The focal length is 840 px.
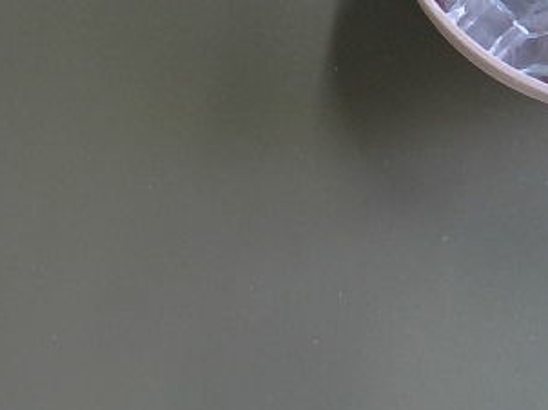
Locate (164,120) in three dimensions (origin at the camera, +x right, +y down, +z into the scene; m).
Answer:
(-0.053, -0.041, 0.402)

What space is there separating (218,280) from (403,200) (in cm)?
9.3

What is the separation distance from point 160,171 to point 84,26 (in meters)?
0.083

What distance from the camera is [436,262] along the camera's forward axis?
1.255 feet

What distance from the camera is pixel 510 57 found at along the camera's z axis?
1.080 feet

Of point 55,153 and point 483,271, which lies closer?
point 483,271

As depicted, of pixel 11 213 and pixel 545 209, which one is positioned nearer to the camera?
pixel 545 209

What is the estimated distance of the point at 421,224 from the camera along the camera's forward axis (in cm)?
38.5

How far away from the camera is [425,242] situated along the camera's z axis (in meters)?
0.384

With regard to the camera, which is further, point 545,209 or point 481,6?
point 545,209

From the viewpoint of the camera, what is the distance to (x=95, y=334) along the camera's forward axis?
395 millimetres

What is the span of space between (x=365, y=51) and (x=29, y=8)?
0.549 feet

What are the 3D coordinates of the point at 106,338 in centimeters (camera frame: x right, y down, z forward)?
(-7.9, 6.3, 39.4)

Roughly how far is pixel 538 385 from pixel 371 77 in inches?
6.23

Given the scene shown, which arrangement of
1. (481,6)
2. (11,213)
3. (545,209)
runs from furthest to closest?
(11,213) > (545,209) > (481,6)

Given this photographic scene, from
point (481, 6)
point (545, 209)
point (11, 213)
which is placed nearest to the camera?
point (481, 6)

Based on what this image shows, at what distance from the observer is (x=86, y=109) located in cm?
40.7

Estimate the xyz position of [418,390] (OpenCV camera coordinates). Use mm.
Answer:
(65, 84, 377)

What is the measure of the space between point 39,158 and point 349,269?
159 millimetres

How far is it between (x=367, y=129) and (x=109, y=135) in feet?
0.405

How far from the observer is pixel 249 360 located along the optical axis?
0.387m

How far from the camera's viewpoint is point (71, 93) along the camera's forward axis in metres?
0.409

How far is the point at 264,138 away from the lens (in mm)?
396
